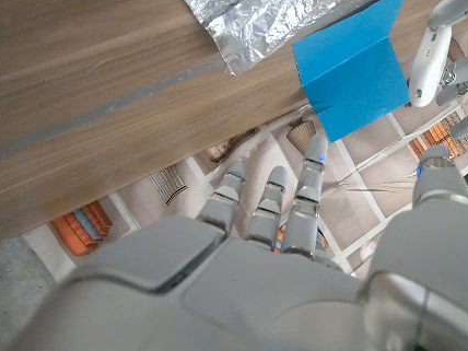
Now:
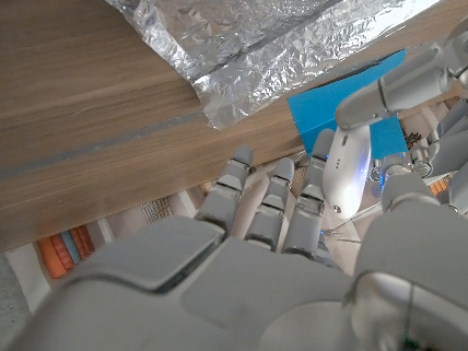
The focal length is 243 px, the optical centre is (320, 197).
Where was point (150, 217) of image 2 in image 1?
[160, 186]
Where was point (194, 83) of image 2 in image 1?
[208, 26]
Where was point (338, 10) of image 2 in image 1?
out of view
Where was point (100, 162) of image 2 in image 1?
[113, 126]
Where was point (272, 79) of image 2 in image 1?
[288, 14]
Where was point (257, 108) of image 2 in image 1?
[273, 49]
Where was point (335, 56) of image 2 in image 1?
out of view
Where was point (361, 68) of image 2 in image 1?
[364, 5]
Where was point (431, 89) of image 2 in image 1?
out of view
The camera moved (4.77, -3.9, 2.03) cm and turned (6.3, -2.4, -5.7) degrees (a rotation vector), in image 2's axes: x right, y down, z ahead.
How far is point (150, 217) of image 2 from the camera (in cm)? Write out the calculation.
Match in image 1: (160, 186)
Lens distortion: small
Without the rotation = (160, 186) rotated by (-6.3, 2.4, 5.7) degrees = (175, 198)
Shift in x = 175 - 150 = 25 px
Pixels from centre = 175 - 320 = -145 px
Depth = (focal length * move right - pixels from centre * move ahead) / shift = (243 * 4.77 - (-145) * 2.03) / 25 = (1159.11 - (-294.35)) / 25 = 1453.46 / 25 = 58.1 cm
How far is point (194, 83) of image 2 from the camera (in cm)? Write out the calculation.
Match in image 1: (208, 26)
Lens distortion: small, but non-square pixels can throw off triangulation
Estimated depth ≈ 28.5 cm
